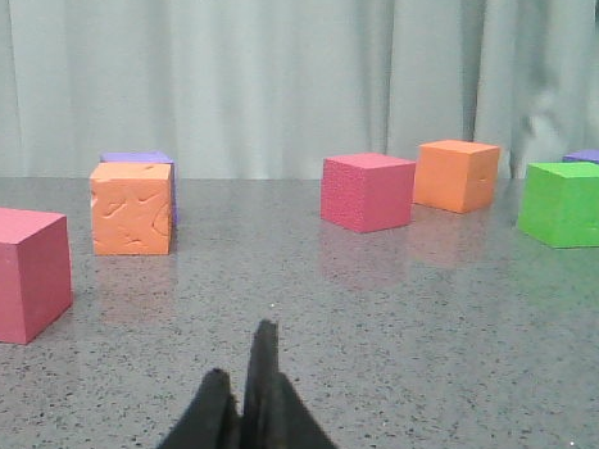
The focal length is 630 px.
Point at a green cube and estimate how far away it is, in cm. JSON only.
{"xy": [575, 202], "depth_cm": 52.5}
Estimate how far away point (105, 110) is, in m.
0.74
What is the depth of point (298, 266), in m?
0.49
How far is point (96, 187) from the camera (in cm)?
48.2
